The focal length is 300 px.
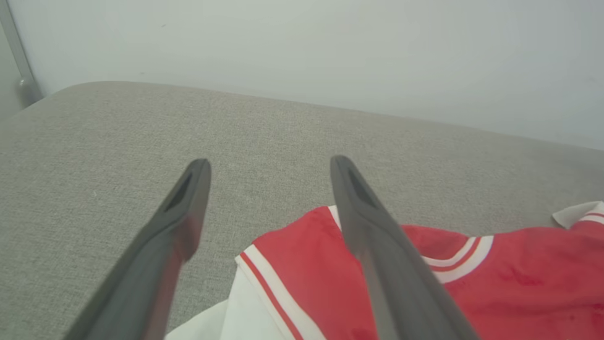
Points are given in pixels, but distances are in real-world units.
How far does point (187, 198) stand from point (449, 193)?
0.30 meters

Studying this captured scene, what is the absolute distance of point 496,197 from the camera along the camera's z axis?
1.084 feet

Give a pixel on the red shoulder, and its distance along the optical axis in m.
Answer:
[540, 277], 0.218 m

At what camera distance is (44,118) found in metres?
0.35

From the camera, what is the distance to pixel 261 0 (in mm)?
530

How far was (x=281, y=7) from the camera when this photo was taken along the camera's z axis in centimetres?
53.7

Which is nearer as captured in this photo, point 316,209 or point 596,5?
point 316,209

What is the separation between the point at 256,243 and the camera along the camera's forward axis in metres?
0.23

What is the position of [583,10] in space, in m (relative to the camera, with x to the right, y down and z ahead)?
(0.508, -0.286, 0.525)

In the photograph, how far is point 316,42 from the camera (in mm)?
573

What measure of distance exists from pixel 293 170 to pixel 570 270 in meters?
0.23

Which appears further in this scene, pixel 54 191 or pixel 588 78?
pixel 588 78

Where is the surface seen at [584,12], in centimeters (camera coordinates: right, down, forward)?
(51.2, -28.3, 52.7)

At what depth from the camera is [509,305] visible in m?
0.21

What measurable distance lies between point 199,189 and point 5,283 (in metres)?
0.21

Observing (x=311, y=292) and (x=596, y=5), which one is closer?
(x=311, y=292)

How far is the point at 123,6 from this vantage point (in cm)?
54.2

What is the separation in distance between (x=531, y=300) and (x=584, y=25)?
2.003ft
